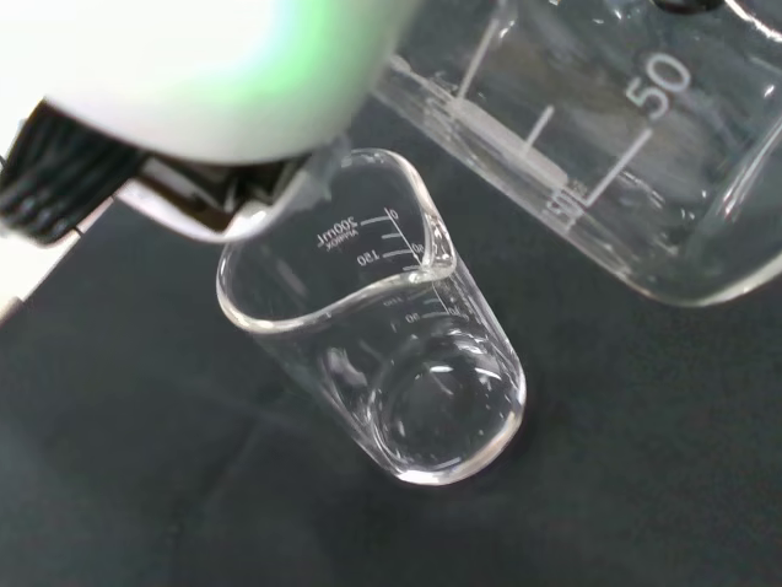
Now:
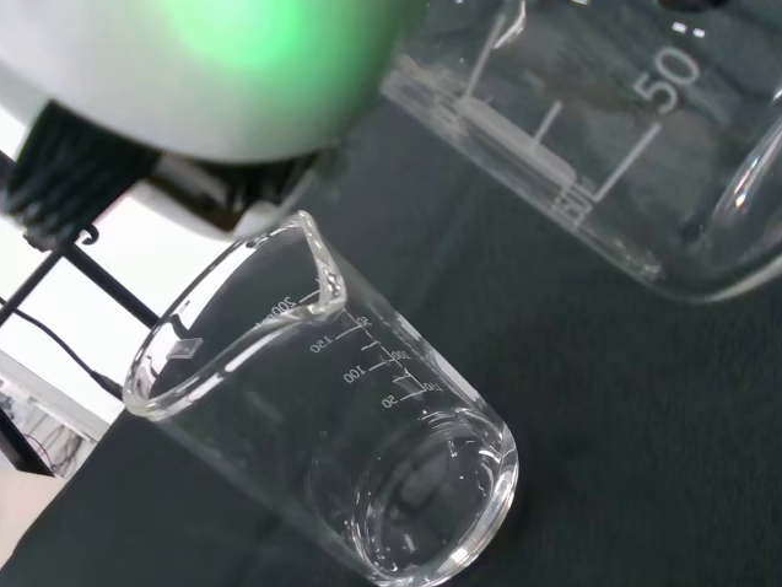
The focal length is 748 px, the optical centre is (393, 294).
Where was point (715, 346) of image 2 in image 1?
[711, 329]
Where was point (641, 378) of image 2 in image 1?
[642, 342]
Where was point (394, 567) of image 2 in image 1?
[409, 462]
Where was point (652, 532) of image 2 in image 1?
[640, 476]
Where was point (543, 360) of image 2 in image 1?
[551, 300]
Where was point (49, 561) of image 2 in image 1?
[12, 376]
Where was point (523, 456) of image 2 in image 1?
[530, 385]
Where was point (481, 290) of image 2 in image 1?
[492, 212]
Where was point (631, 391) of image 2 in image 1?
[632, 351]
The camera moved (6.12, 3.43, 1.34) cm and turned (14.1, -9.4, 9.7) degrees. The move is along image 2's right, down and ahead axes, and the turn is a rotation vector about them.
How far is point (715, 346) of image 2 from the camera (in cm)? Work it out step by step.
Match in image 1: (711, 329)
Lens distortion: small
Corrected for the turn = (711, 329) rotated by (-14.1, 9.4, -9.7) degrees = (902, 457)
Parallax in x = 902 - 715 = 187 px
Pixels from centre = 902 - 393 = 509 px
Depth = (focal length * move right - pixels from centre * move ahead) / parallax = (748 * 6.12 - 509 * 1.34) / 187 = (4577.76 - 682.06) / 187 = 3895.7 / 187 = 20.8 cm
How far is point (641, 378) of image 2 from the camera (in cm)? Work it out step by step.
Match in image 1: (642, 342)
Lens distortion: small
Corrected for the turn = (642, 342) rotated by (-14.1, 9.4, -9.7) degrees = (824, 484)
Parallax in x = 824 - 641 = 183 px
Pixels from centre = 824 - 393 = 431 px
Depth = (focal length * move right - pixels from centre * move ahead) / parallax = (748 * 6.12 - 431 * 1.34) / 183 = (4577.76 - 577.54) / 183 = 4000.22 / 183 = 21.9 cm
